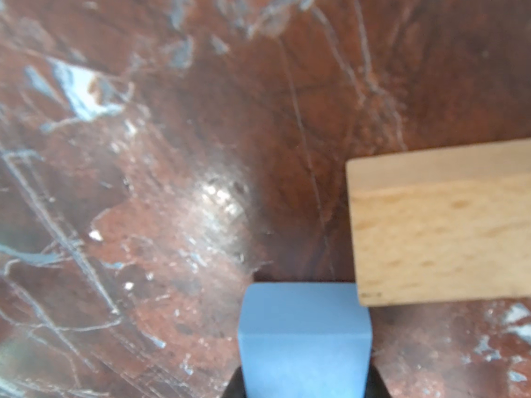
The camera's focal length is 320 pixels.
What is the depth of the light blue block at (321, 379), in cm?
7.3
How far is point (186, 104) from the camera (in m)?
0.06
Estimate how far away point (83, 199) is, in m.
0.07
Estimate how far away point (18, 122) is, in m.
0.06
